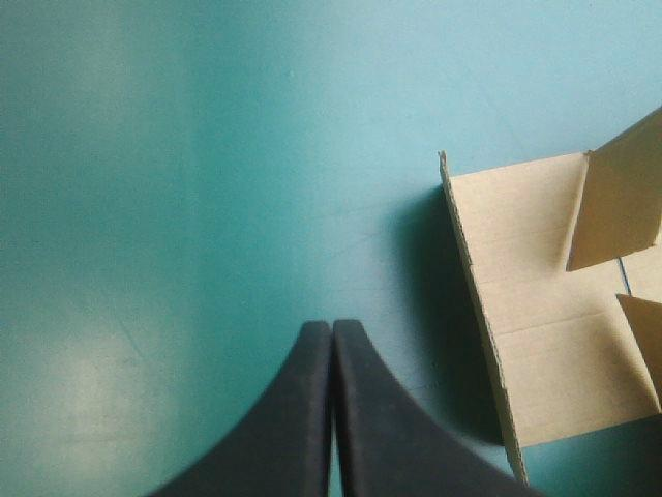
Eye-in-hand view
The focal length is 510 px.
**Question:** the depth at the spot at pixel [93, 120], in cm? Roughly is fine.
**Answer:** around 35 centimetres

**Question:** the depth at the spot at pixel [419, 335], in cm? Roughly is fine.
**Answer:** around 33 centimetres

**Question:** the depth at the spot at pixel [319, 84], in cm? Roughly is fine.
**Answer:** around 36 centimetres

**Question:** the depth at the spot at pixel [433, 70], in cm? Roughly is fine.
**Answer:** around 37 centimetres

